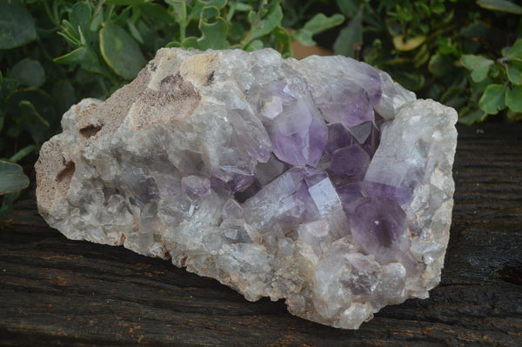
<question>Give me the range from the camera to the green leaf near (x=121, y=51). Use mm. No need to be exact.</question>
<answer>645 millimetres</answer>
<question>Distance of the small crystal point near (x=379, y=228) from the lens? Use mm. No need to be exact.</question>
<answer>523 millimetres</answer>
<question>Depth of the purple amethyst crystal near (x=292, y=124) from the viewer? Use mm. No need to be exact.</question>
<answer>540 millimetres</answer>
<question>What's the camera's distance to the mineral specimen near (x=265, y=177)? Use mm. No need to be exact.</question>
<answer>555 millimetres</answer>
<question>Give me the depth of the spot at (x=363, y=130). Use mm. No need to be exact.</question>
<answer>565 millimetres</answer>
<question>How far into the scene is the spot at (x=78, y=243), counting from the camera? Use mm. No need to be exact.</question>
<answer>597 millimetres</answer>
